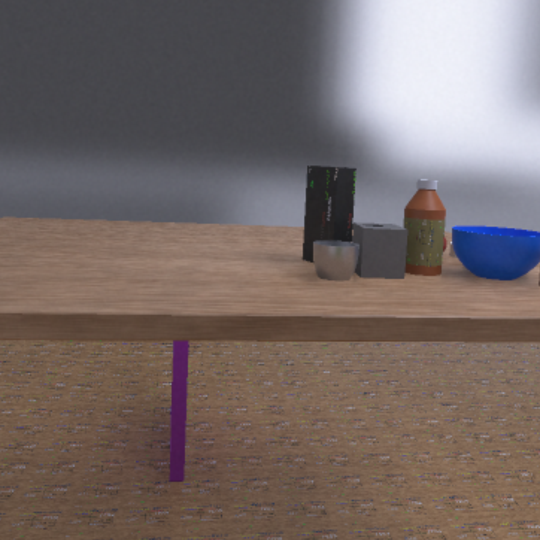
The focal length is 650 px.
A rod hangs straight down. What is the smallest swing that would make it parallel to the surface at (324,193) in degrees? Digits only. 0
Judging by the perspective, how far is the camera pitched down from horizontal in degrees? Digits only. 10
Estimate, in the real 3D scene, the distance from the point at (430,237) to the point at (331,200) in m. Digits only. 0.159
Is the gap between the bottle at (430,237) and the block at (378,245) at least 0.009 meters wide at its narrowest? Yes.
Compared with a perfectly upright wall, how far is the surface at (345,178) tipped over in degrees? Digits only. 0
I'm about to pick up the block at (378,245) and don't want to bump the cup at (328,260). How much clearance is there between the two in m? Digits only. 0.008
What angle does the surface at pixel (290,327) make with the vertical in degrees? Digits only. 0
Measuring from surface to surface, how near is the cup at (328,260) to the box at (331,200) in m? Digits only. 0.052
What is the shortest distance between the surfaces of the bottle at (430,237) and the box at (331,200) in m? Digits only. 0.078
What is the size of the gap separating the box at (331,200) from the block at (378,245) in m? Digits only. 0.012
